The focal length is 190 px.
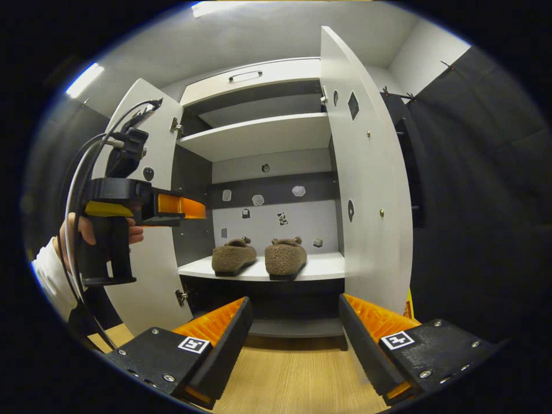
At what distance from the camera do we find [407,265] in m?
0.12

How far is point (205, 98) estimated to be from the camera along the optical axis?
18.01 inches

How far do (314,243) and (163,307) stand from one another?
581mm

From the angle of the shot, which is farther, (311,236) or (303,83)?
(311,236)

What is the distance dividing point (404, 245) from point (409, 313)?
1.544 feet

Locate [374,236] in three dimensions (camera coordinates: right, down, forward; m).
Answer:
(0.111, 0.037, 0.183)

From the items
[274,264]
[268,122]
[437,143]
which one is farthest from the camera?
[437,143]

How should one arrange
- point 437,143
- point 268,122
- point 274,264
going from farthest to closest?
point 437,143
point 268,122
point 274,264

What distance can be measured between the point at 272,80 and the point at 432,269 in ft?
3.54

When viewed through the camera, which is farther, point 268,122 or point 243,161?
point 243,161

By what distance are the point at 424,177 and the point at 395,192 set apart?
806 mm

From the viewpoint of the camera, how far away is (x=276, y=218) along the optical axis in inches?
28.11

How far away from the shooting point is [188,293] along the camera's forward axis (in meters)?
0.45

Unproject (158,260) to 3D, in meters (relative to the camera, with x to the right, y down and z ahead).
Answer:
(-0.303, 0.149, 0.378)

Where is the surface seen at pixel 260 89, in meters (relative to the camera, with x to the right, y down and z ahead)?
(-0.057, -0.417, 0.459)

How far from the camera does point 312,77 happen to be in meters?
0.40

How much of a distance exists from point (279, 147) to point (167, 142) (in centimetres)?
41.4

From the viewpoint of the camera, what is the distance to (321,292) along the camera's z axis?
60.4 centimetres

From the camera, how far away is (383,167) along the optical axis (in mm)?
145

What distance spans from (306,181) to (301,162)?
0.10 meters

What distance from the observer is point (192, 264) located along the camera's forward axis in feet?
1.69

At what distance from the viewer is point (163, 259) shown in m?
0.39

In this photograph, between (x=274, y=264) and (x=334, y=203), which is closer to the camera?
(x=274, y=264)
